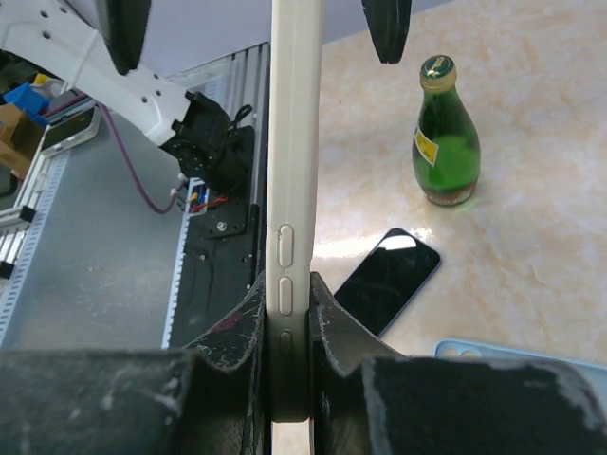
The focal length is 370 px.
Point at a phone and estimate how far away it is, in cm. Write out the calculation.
Position in the image: (386, 280)
Edge pixels: (365, 259), (410, 298)
Size in pixels = sqrt((410 - 365)^2 + (298 - 259)^2) = 60 px
Physical size: about 6.8 cm
Distance = focal length * physical size / size in pixels = 370 * 6.8 / 60 = 41.9 cm
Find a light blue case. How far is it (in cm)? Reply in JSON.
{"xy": [450, 346], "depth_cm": 37.2}
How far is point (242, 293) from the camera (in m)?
0.490
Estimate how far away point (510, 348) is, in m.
0.353
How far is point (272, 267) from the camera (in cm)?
10.0
